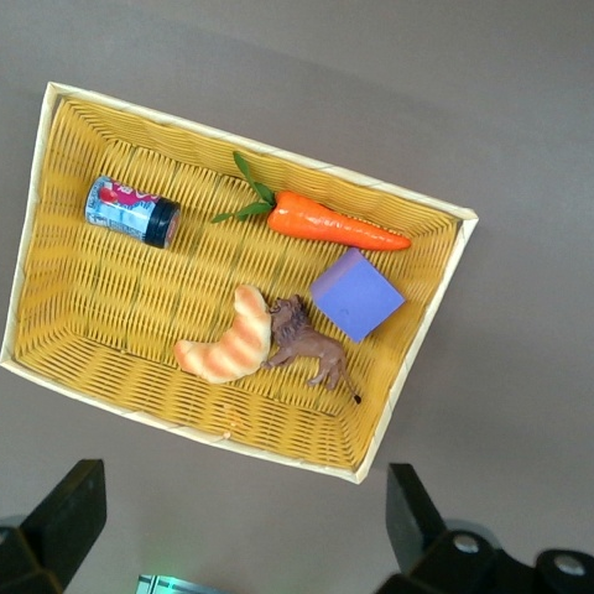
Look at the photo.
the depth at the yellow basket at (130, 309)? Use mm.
515 mm.
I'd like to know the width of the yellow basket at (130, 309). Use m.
0.381 m.
